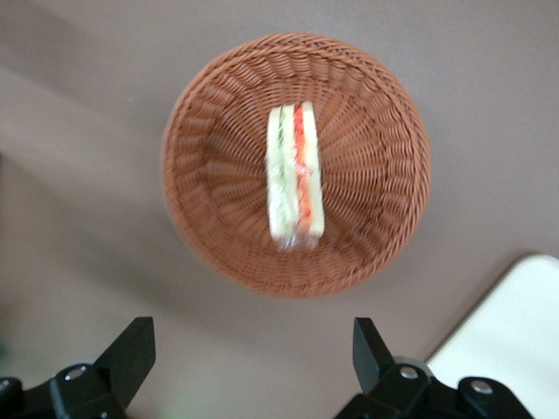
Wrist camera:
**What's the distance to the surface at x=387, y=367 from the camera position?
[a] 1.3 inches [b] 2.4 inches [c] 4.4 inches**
[c]

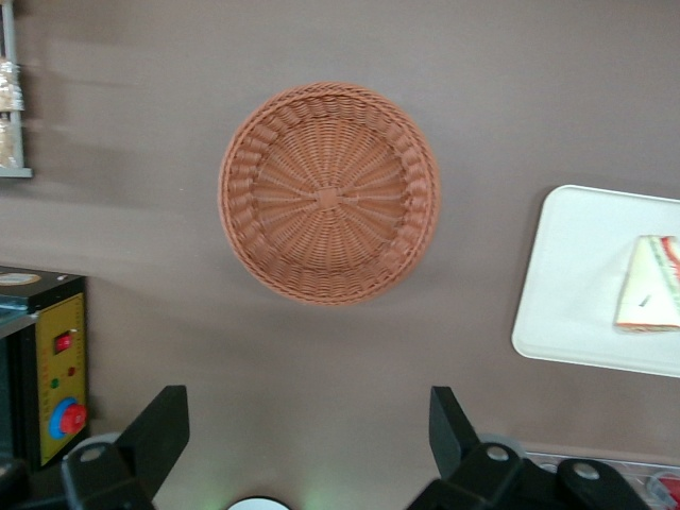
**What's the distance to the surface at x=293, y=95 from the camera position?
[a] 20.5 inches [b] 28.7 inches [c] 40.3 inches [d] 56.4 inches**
[a]

